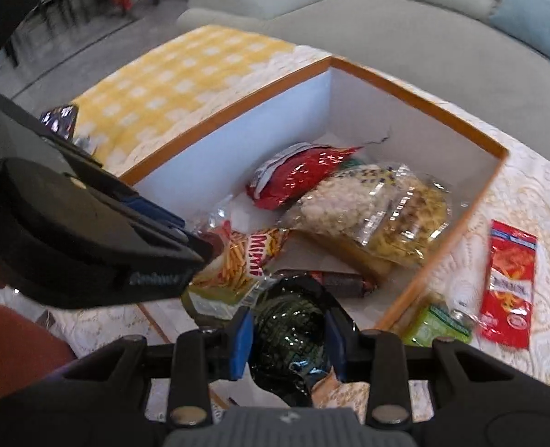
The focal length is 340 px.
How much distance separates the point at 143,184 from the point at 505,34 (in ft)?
2.969

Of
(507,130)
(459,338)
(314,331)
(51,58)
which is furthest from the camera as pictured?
(51,58)

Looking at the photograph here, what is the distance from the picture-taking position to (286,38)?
65.7cm

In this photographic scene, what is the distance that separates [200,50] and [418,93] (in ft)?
1.396

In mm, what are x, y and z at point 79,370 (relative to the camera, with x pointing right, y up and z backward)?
(-48, -35, -68)

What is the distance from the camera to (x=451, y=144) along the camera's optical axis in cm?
29.1

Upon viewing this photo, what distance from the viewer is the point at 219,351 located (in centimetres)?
9.4

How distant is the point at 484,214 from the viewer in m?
0.346

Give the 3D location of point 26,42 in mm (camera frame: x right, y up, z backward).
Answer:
(-2448, 1782, -2354)

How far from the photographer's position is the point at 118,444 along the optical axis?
0.045 metres

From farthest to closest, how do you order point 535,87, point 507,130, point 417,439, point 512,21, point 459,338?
point 512,21 → point 535,87 → point 507,130 → point 459,338 → point 417,439

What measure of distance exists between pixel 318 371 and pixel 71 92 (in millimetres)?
1871

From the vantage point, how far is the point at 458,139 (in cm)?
28.1

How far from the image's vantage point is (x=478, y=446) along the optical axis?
1.64 inches

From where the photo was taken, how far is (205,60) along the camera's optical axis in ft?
1.935

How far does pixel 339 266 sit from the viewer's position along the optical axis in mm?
317

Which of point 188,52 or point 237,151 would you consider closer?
point 237,151

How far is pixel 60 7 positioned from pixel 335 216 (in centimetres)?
369.5

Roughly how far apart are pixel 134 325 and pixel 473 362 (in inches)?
11.78

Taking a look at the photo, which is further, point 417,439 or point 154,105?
point 154,105

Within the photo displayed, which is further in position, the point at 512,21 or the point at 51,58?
the point at 51,58

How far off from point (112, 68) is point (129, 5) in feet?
3.264

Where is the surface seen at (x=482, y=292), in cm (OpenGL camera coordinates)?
(20.6, -6.8, -29.2)
